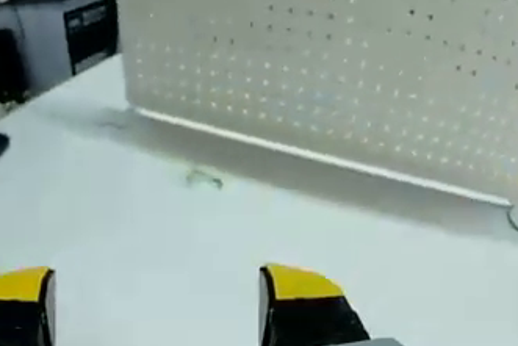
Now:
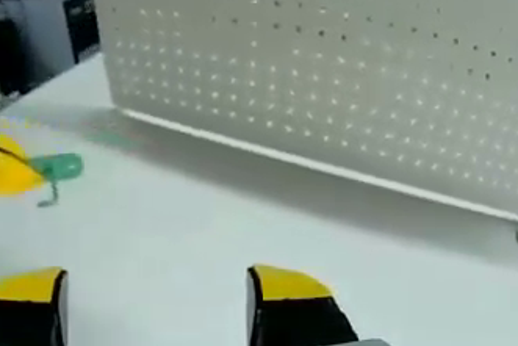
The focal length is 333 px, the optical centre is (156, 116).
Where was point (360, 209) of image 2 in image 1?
[362, 195]
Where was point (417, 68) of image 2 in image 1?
[410, 67]
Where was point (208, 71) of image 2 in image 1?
[223, 71]
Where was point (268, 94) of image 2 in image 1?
[278, 92]
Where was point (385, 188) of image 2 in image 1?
[384, 178]
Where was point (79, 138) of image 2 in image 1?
[94, 135]
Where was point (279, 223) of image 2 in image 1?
[290, 207]
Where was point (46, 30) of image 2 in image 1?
[44, 40]
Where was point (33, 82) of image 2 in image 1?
[30, 92]
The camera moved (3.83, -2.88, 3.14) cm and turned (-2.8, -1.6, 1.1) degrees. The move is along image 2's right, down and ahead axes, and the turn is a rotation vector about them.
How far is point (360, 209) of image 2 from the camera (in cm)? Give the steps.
Same point in image 1: (362, 195)
Lens distortion: too large to triangulate
Depth ≈ 32.6 cm
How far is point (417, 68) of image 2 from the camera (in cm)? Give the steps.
Same point in image 1: (410, 67)
Lens distortion: too large to triangulate
Depth ≈ 26.6 cm
